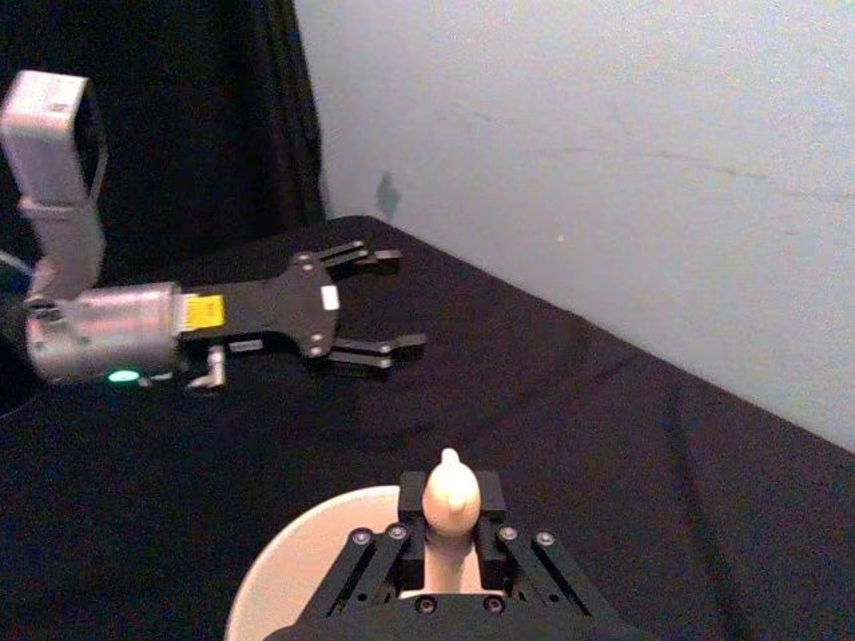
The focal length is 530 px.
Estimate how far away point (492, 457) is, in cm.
39.2
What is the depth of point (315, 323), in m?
0.326
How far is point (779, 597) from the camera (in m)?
0.292
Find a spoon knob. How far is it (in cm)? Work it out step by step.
Position in the image: (449, 493)
Opposite edges: (422, 493), (480, 493)
Span in pixels = 480 - 422 = 58 px
Actual span ~ 1.5 cm
Distance from the camera = focal length * actual span / span in pixels = 530 * 1.5 / 58 = 13.7 cm
